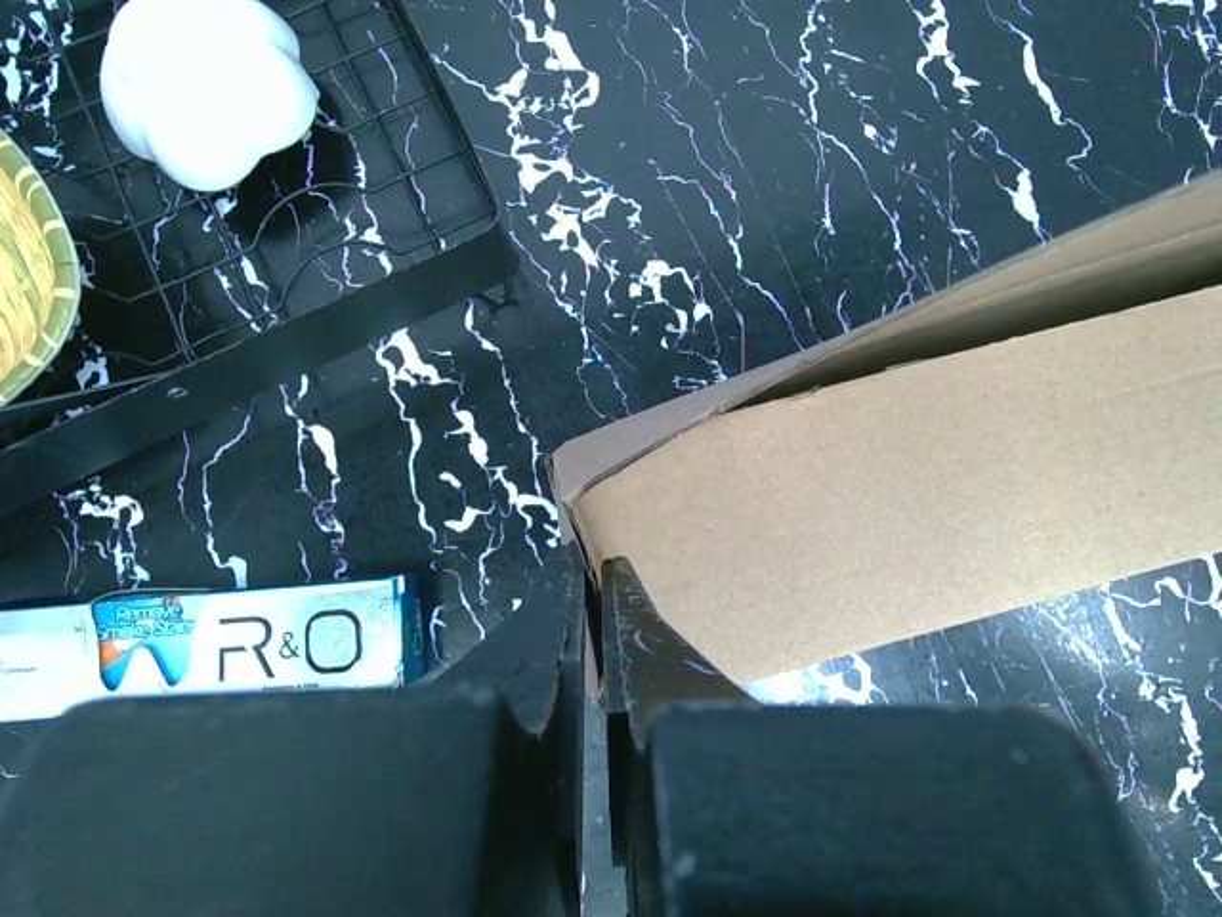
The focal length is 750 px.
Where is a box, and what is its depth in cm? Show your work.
Pixel: (1003, 447)
Opposite edges: (880, 320), (1002, 611)
Size in the image = √((1002 - 880)² + (611 - 320)²) = 316 px
Actual size ≈ 7.0 cm
Depth = focal length × actual size / size in the image = 750 × 7.0 / 316 = 16.6 cm
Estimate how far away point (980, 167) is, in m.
0.375
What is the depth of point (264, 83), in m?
0.338
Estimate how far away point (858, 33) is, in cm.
38.8
